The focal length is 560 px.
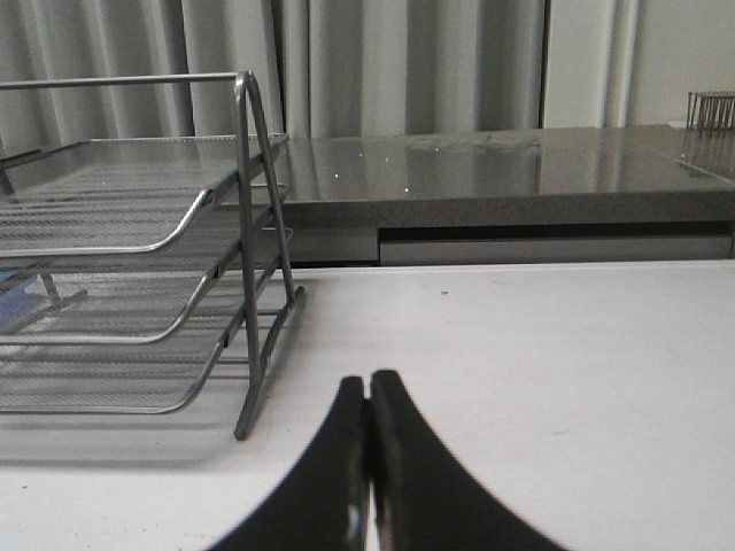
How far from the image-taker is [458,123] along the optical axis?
4.332 ft

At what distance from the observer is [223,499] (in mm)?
383

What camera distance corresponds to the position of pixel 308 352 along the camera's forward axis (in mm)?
560

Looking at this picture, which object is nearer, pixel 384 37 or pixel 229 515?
pixel 229 515

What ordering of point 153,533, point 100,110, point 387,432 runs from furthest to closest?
point 100,110, point 153,533, point 387,432

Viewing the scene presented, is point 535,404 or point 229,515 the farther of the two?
point 535,404

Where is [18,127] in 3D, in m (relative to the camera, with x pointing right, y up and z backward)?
(-0.849, 0.330, -1.405)

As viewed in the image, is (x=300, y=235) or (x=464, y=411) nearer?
(x=464, y=411)

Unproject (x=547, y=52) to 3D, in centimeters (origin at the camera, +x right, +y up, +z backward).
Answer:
(39.4, 45.1, -122.5)

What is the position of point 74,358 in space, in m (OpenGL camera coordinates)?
(-0.281, -0.094, -0.552)

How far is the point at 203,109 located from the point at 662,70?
1.016m

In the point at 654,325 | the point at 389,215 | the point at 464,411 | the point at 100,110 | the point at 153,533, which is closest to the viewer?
the point at 153,533

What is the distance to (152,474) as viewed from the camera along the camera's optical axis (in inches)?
16.07

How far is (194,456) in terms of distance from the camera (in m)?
0.425

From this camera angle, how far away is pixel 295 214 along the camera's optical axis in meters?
0.753

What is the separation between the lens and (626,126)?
4.088ft

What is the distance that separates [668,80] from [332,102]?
0.729m

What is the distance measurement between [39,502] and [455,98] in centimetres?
115.3

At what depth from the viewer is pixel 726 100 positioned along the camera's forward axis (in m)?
1.158

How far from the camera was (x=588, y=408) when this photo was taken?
46.0 cm

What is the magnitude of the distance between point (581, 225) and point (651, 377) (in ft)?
0.965

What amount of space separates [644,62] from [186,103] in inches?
40.17

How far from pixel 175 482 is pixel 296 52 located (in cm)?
105.3
